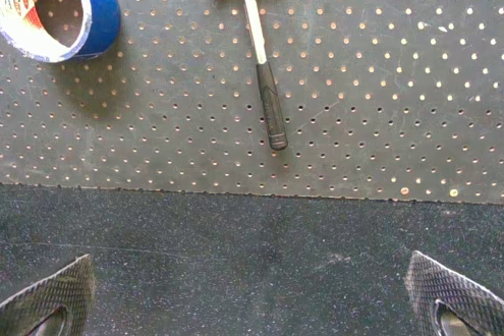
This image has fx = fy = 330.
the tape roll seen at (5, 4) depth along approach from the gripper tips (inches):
9.6
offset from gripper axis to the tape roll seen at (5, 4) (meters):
left 0.222, then up 0.053
